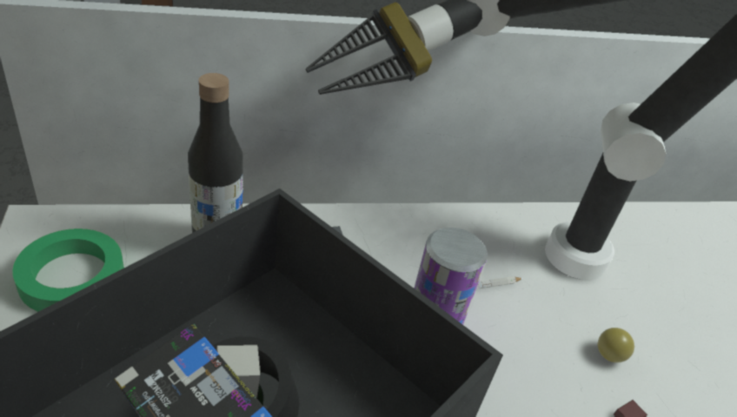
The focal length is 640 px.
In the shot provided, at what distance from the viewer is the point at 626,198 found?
0.773 metres

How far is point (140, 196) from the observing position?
982mm

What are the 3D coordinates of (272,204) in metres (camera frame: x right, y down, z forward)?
(-0.105, -0.004, 0.699)

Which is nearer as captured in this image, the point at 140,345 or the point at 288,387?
the point at 288,387

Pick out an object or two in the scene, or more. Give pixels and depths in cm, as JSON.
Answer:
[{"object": "bottle", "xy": [214, 156], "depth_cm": 67.9}, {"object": "ball", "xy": [615, 345], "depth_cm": 71.2}, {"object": "can", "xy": [451, 269], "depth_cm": 64.7}]

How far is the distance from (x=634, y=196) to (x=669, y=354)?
474mm

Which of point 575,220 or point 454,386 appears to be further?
point 575,220

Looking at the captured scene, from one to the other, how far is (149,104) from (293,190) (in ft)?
0.850

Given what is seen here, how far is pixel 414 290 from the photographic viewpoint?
0.615 meters

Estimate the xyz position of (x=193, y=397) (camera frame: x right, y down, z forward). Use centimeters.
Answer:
(-12.6, 13.6, 45.7)

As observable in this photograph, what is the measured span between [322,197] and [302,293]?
0.319 meters

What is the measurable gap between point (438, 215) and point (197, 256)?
0.370 meters

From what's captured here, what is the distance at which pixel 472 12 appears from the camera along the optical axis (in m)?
0.817

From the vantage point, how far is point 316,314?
2.386 feet

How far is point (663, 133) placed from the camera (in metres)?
0.701

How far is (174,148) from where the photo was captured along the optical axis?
3.066 feet

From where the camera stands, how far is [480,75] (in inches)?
36.99

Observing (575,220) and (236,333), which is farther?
(575,220)
